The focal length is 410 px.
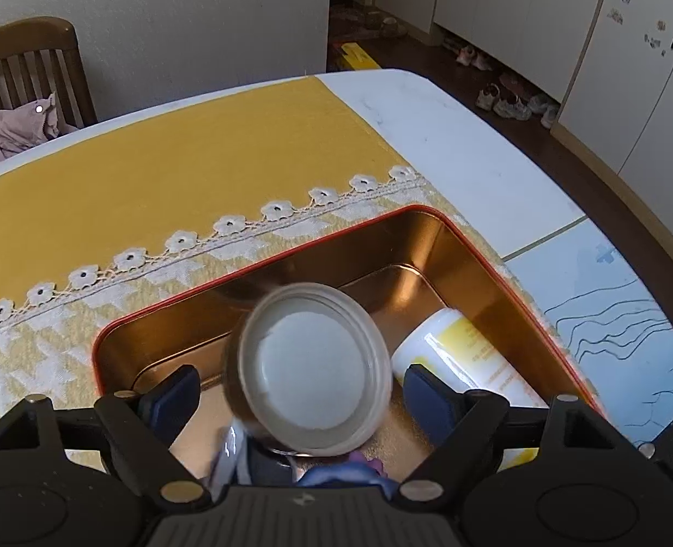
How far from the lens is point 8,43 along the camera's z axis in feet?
1.799

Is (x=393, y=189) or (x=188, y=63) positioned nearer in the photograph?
(x=393, y=189)

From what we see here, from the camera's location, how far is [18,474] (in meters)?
0.050

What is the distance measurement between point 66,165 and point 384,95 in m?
0.318

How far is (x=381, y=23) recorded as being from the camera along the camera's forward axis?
88.41 inches

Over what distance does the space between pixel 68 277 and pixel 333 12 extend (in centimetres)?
275.0

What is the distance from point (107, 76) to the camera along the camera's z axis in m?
0.830

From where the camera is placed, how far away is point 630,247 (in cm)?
136.8

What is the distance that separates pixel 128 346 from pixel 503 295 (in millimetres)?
176

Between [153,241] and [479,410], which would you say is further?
[153,241]

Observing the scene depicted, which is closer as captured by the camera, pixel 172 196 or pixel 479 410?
pixel 479 410

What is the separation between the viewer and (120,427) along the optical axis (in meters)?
0.075

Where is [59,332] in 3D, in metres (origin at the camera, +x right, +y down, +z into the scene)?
(-0.171, 0.037, 0.209)

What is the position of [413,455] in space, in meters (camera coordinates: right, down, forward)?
(0.040, 0.092, 0.191)

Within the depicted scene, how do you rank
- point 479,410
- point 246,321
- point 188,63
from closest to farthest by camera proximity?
point 479,410
point 246,321
point 188,63

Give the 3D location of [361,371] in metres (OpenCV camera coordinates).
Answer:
(0.012, 0.044, 0.181)

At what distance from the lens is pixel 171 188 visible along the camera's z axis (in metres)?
0.285

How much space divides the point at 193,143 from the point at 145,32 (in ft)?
2.521

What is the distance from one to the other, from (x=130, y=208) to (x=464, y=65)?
2.333 m

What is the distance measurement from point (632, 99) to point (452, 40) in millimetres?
1227

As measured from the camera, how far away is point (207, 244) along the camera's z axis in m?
0.257

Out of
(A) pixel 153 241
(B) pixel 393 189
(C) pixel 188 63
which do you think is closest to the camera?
(A) pixel 153 241

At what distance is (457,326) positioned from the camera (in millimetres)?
180
